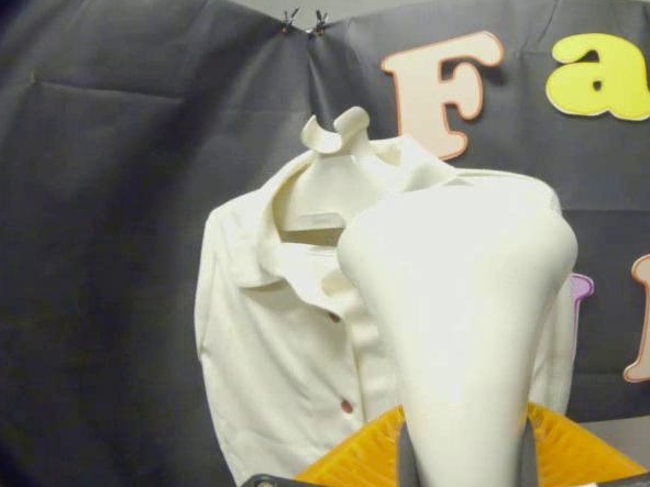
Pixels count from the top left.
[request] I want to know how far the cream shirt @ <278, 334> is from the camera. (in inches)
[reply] ~12.6 in.
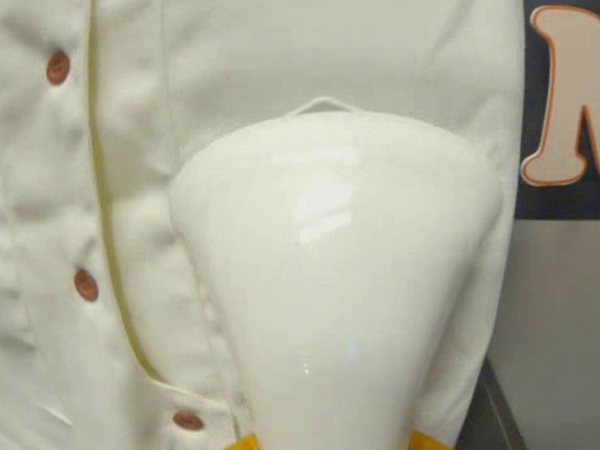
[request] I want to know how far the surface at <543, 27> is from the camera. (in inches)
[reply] ~16.2 in.
